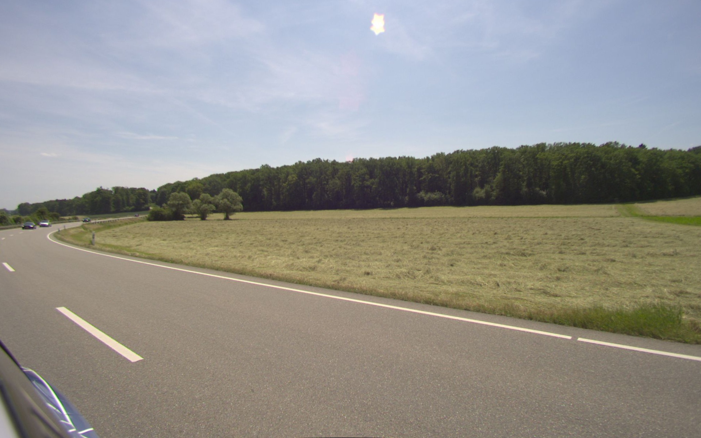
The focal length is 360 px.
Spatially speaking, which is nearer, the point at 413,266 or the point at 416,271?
the point at 416,271

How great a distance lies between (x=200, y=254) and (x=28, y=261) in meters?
12.0

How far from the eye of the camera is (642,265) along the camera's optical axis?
15644 millimetres

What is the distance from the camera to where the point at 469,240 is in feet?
107

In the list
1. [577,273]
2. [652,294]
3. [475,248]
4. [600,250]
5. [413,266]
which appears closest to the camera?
[652,294]

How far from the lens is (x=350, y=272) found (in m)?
16.4

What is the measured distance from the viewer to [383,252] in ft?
82.9

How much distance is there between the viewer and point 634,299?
9747 mm

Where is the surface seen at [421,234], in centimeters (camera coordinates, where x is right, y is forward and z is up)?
(868, 4115, -185)

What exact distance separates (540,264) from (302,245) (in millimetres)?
20463

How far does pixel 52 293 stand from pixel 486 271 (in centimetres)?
1488

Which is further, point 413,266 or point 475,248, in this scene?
point 475,248

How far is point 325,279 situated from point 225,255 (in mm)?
12874

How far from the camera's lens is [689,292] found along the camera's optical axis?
9.79m

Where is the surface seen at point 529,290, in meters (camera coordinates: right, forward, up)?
(5.81, 11.49, -2.24)

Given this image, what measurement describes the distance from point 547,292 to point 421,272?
5.06 m

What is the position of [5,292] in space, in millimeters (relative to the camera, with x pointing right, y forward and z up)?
(-7758, 8316, -1669)

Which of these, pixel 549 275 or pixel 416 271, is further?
pixel 416 271

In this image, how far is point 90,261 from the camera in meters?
16.0

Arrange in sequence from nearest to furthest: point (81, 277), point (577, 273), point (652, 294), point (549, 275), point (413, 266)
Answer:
point (652, 294)
point (81, 277)
point (549, 275)
point (577, 273)
point (413, 266)

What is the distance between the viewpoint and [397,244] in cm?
3086

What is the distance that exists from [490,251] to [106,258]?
21226 mm

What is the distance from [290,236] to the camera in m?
46.1
